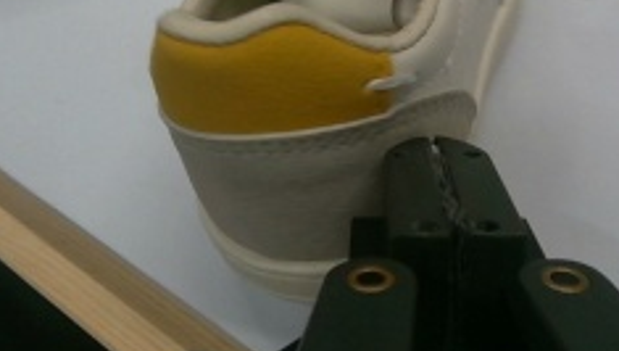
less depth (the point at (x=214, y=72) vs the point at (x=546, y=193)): the point at (x=214, y=72)
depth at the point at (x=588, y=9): 17.1 centimeters
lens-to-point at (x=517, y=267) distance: 7.3 centimeters
